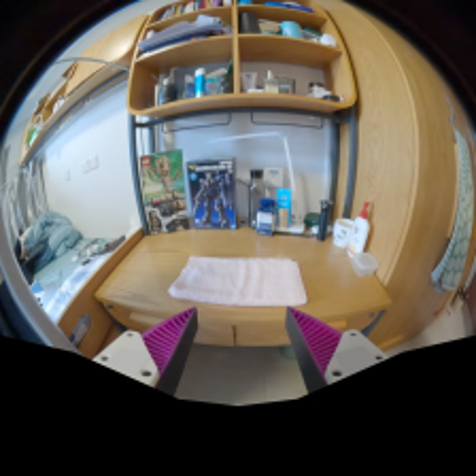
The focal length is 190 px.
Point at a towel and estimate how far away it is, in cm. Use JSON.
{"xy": [239, 279], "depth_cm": 51.9}
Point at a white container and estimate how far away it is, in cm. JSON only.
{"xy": [353, 232], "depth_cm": 56.1}
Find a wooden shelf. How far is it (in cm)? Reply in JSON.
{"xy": [239, 96], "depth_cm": 47.2}
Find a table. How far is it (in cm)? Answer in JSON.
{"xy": [149, 266], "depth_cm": 59.0}
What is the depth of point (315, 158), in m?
0.79
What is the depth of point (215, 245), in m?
0.70
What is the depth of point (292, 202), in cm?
76.7
